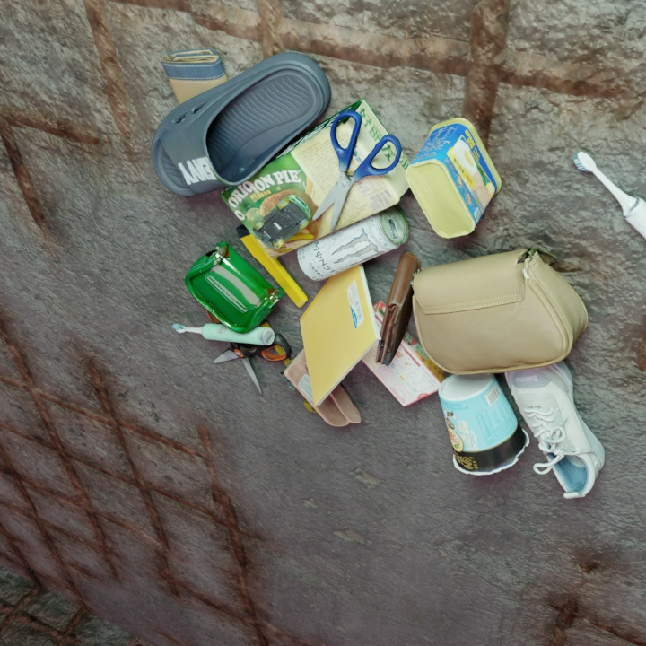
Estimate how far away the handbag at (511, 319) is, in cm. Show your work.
Edge pixels: (413, 311), (587, 311)
Physical span parallel to the image plane ≈ 20.9 cm
Span in pixels = 587 - 413 = 174 px
Focal length ≈ 820 px
Distance from the camera = focal length * physical span / span in pixels = 820 * 20.9 / 174 = 98.5 cm
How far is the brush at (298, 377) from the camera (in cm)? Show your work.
Edge pixels: (291, 361), (360, 423)
Physical span parallel to the image plane ≈ 14.5 cm
Span in pixels = sqrt((360 - 291)^2 + (423 - 361)^2) = 93 px
Distance from the camera = focal length * physical span / span in pixels = 820 * 14.5 / 93 = 127.8 cm
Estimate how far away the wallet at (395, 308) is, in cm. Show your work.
Edge pixels: (409, 251), (388, 365)
Physical span parallel to the image plane ≈ 14.8 cm
Span in pixels = sqrt((409 - 388)^2 + (365 - 251)^2) = 116 px
Distance from the camera = focal length * physical span / span in pixels = 820 * 14.8 / 116 = 104.6 cm
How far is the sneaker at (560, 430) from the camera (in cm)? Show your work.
Edge pixels: (540, 367), (580, 497)
Physical span parallel to the image plane ≈ 18.0 cm
Span in pixels = sqrt((580 - 540)^2 + (497 - 367)^2) = 136 px
Distance from the camera = focal length * physical span / span in pixels = 820 * 18.0 / 136 = 108.5 cm
